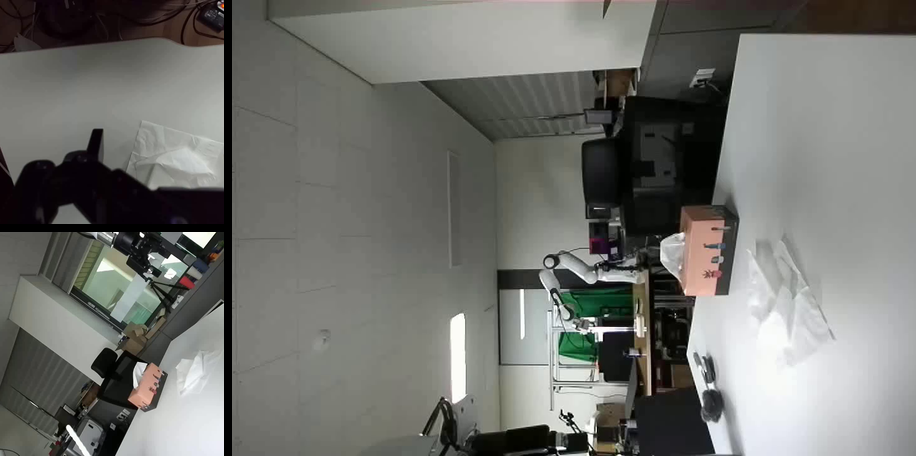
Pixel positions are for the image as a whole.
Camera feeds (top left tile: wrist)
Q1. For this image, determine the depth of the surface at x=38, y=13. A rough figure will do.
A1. Approx. 139 cm.

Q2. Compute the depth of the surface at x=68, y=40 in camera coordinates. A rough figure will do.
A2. Approx. 142 cm.

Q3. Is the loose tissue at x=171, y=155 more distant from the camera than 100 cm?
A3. Nope.

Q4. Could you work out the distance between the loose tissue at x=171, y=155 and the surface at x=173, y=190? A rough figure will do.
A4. Approx. 50 cm.

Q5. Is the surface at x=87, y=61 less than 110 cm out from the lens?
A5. Yep.

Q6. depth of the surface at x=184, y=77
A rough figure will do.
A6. Approx. 52 cm.

